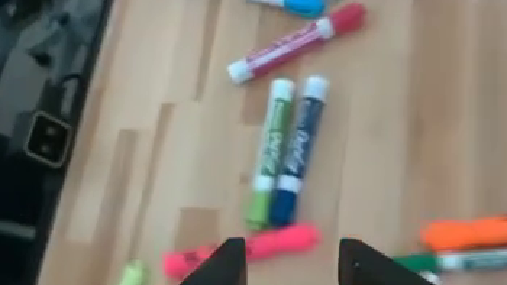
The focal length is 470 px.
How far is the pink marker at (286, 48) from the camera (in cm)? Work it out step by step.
True size ≈ 12.1 cm
Edge pixels: (230, 77), (365, 9)
Apparent size = √((365 − 230)² + (77 − 9)²) = 151 px
Distance from the camera = focal length × true size / apparent size = 470 × 12.1 / 151 = 37.7 cm
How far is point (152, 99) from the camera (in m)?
0.447
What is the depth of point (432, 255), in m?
0.291
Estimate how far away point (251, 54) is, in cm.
41.5
